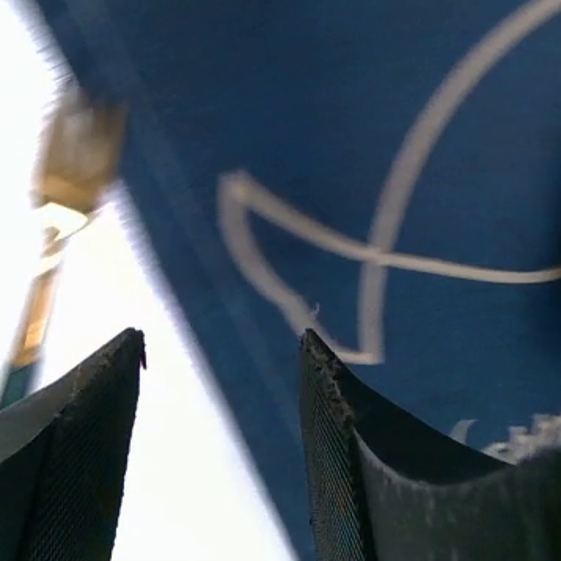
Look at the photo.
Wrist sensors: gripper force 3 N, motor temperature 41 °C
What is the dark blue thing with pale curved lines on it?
It looks like a piece of dark blue fabric with a pale line design.
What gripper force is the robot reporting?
3 N
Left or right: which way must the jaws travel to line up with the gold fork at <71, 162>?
left
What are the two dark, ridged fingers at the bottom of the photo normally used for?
They are normally used for gripping and holding objects.
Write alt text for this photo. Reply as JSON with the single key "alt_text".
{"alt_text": "Close view past two black gripper fingers of dark blue cloth with pale curved lines on it, next to a white surface with a blurry gold-coloured item."}
